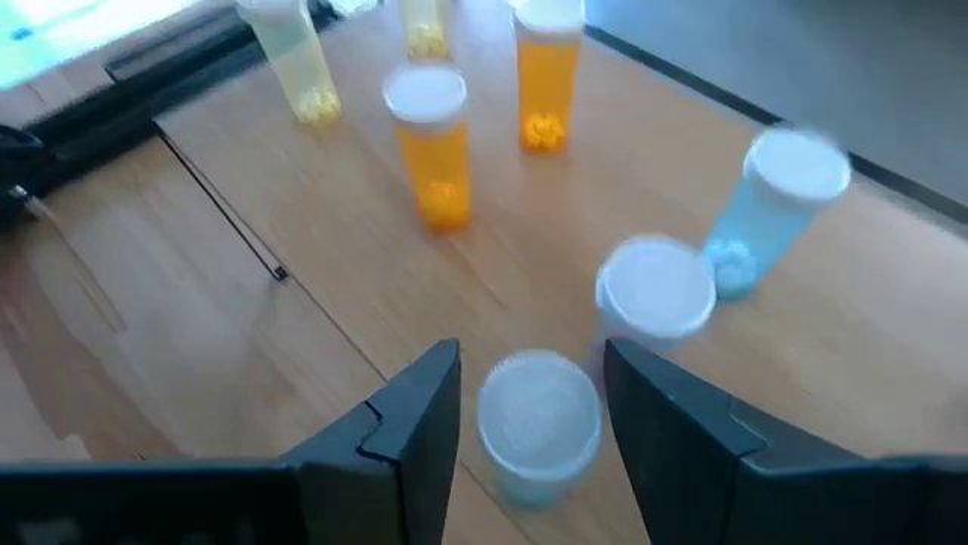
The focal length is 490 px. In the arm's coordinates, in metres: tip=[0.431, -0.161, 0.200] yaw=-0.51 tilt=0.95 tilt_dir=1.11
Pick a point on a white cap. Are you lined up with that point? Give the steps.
White cap: pixel (425, 90)
Going straight down, the gripper lands at: (540, 355)
Error right in the picture ≈ -0.032 m
Error up in the picture ≈ 0.088 m
Picture right, in the arm's axes = (cos(yaw), sin(yaw)) = (cos(-0.51), sin(-0.51)) = (0.873, -0.488)
Picture up, in the arm's axes = (-sin(yaw), cos(yaw)) = (0.488, 0.873)
Move = error right × picture right + error up × picture up = -0.032 × (0.873, -0.488) + 0.088 × (0.488, 0.873) = (0.015, 0.092) m
Goal = tip + move = (0.431, -0.161) + (0.015, 0.092) = (0.446, -0.069) m
Length of the move = √(0.015² + 0.092²) = 0.093 m
Lined up (within 0.02 m)? 0.093 ≥ 0.02, so no
